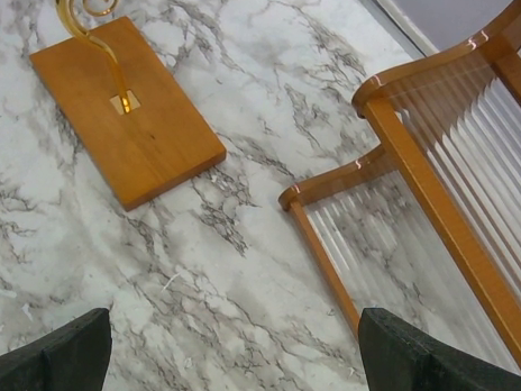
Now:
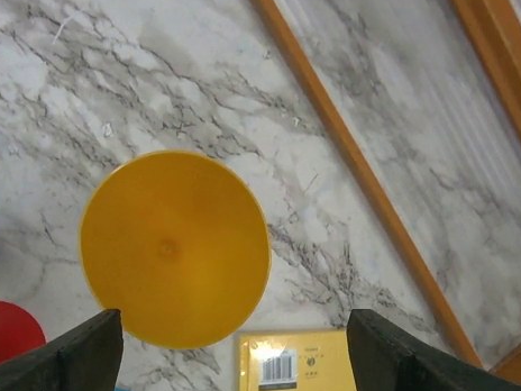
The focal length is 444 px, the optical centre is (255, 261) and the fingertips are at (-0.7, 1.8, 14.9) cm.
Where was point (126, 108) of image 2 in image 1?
[207, 346]
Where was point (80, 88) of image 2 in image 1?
[174, 327]
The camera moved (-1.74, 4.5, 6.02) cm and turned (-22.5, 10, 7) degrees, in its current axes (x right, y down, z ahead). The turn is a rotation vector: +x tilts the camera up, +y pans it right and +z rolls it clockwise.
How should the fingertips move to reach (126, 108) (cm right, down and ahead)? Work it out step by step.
Match in image 1: (207, 346)
Lens distortion: small
With the camera's turn undone = (207, 346) rotated by (22.5, -10, -7) degrees = (126, 180)
Parallax in y = 180 - 108 = 72 px
Pixels from centre = 180 - 261 = -81 px
Depth = (focal length * move down - pixels from centre * move ahead) / parallax = (444 * 4.5 - (-81) * 6.02) / 72 = (1998 - (-487.62)) / 72 = 2485.62 / 72 = 34.5 cm
Right of the camera ≈ -10.2 cm
Down from the camera ≈ -12.0 cm
Offset = (right, down, depth) - fingertips = (-10.2, -12.0, 34.5) - (-0.7, 1.8, 14.9) = (-9.5, -13.8, 19.6) cm
Between the fingers? no
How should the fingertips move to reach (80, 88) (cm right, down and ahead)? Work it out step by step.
Match in image 1: (174, 327)
Lens distortion: small
With the camera's turn undone = (174, 327) rotated by (22.5, -10, -7) degrees = (86, 164)
Parallax in y = 164 - 88 = 76 px
Pixels from centre = 164 - 261 = -97 px
Depth = (focal length * move down - pixels from centre * move ahead) / parallax = (444 * 4.5 - (-97) * 6.02) / 76 = (1998 - (-583.94)) / 76 = 2581.94 / 76 = 34.0 cm
Right of the camera ≈ -13.6 cm
Down from the camera ≈ -13.4 cm
Offset = (right, down, depth) - fingertips = (-13.6, -13.4, 34.0) - (-0.7, 1.8, 14.9) = (-12.9, -15.2, 19.1) cm
Between the fingers? no
